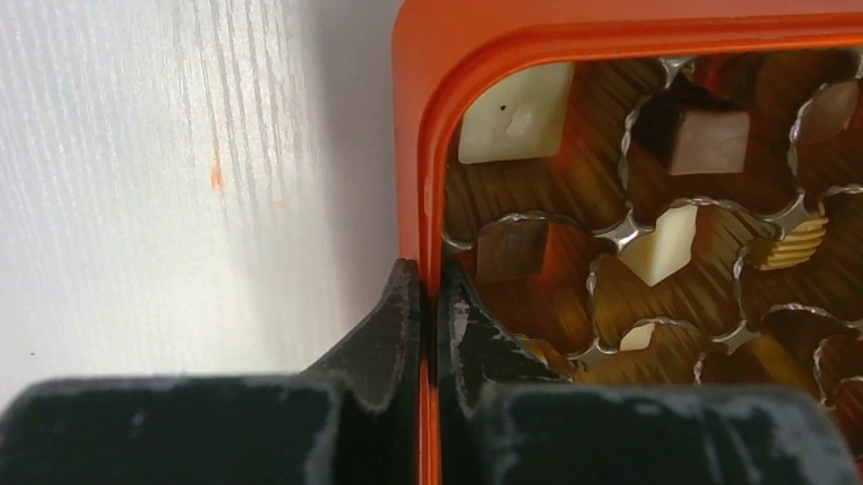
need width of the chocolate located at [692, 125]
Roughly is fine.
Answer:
The chocolate located at [692, 125]: about 3cm.
